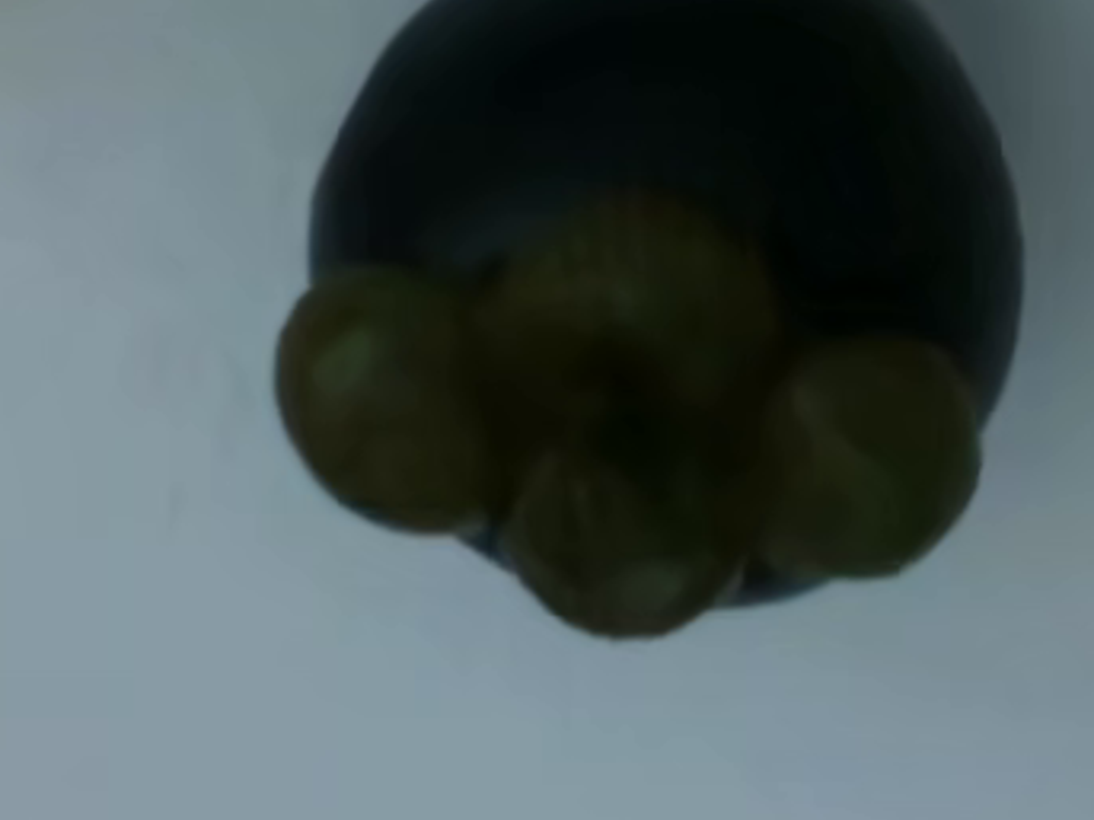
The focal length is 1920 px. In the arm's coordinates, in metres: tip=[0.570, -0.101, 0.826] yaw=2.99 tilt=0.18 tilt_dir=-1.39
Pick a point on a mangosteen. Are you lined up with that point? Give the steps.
Mangosteen: at (658, 263)
Where the gripper would land: (621, 586)
Gap right in the picture ≈ 0.003 m
Gap up in the picture ≈ 0.024 m
Picture right, in the arm's axes = (cos(yaw), sin(yaw)) = (cos(2.99), sin(2.99)) = (-0.989, 0.151)
Picture up, in the arm's axes = (-sin(yaw), cos(yaw)) = (-0.151, -0.989)
Move = gap right · picture right + gap up · picture up = 0.003 · (-0.989, 0.151) + 0.024 · (-0.151, -0.989) = (-0.007, -0.023) m
Goal = tip + move = (0.570, -0.101) + (-0.007, -0.023) = (0.563, -0.124) m
Distance to move = √((-0.007)² + (-0.023)²) = 0.024 m
Lined up (within 0.02 m)? 0.024 ≥ 0.02, so no
